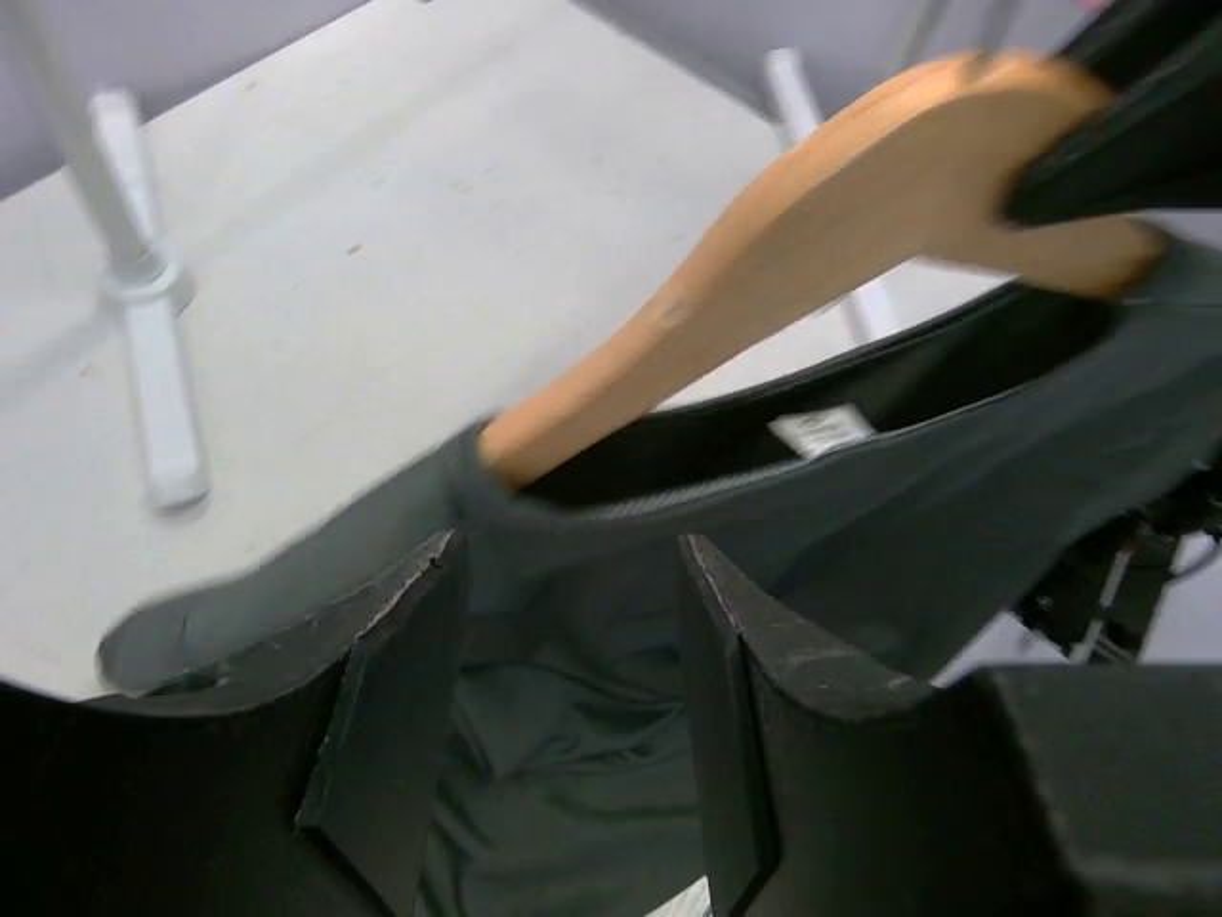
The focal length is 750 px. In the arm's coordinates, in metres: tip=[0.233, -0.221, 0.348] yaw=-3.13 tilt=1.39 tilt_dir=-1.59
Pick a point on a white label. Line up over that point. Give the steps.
White label: pixel (812, 434)
Where the gripper would land: (507, 762)
Offset right in the image ≈ 0.078 m
Offset up in the image ≈ 0.061 m
Image right, in the arm's axes = (cos(yaw), sin(yaw)) = (cos(-3.13), sin(-3.13)) = (-1.000, -0.012)
Image up, in the arm's axes = (-sin(yaw), cos(yaw)) = (0.012, -1.000)
Move = offset right × image right + offset up × image up = 0.078 × (-1.000, -0.012) + 0.061 × (0.012, -1.000) = (-0.077, -0.062) m
Target = tip + move = (0.233, -0.221) + (-0.077, -0.062) = (0.156, -0.283) m
Length of the move = √((-0.077)² + (-0.062)²) = 0.099 m
Already lined up (within 0.02 m)? 0.099 ≥ 0.02, so no
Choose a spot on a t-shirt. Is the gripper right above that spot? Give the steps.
T-shirt: pixel (898, 486)
Where the gripper would land: (507, 762)
Offset right in the image ≈ 0.114 m
Offset up in the image ≈ 0.055 m
Image right, in the arm's axes = (cos(yaw), sin(yaw)) = (cos(-3.13), sin(-3.13)) = (-1.000, -0.012)
Image up, in the arm's axes = (-sin(yaw), cos(yaw)) = (0.012, -1.000)
Move = offset right × image right + offset up × image up = 0.114 × (-1.000, -0.012) + 0.055 × (0.012, -1.000) = (-0.113, -0.056) m
Target = tip + move = (0.233, -0.221) + (-0.113, -0.056) = (0.120, -0.277) m
Length of the move = √((-0.113)² + (-0.056)²) = 0.126 m
Lined up (within 0.02 m)? 0.126 ≥ 0.02, so no
